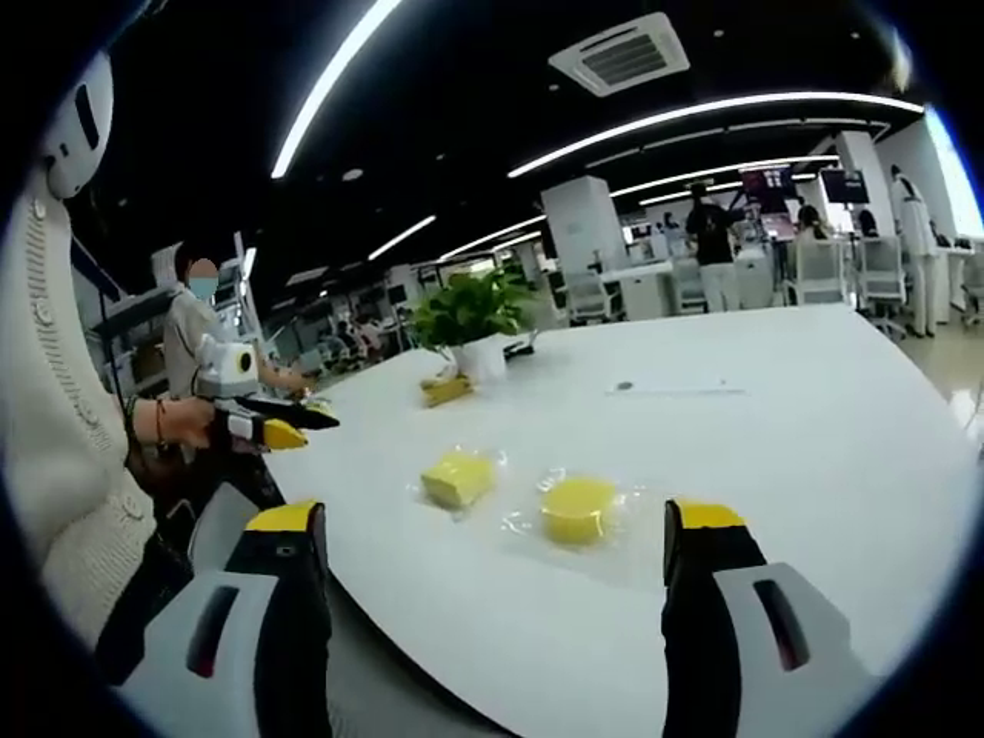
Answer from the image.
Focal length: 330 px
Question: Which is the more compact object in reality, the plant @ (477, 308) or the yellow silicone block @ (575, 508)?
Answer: The yellow silicone block.

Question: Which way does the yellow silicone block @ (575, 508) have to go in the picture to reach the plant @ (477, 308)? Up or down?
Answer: Up.

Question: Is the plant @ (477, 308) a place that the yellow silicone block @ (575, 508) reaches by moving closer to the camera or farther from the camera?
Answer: Farther.

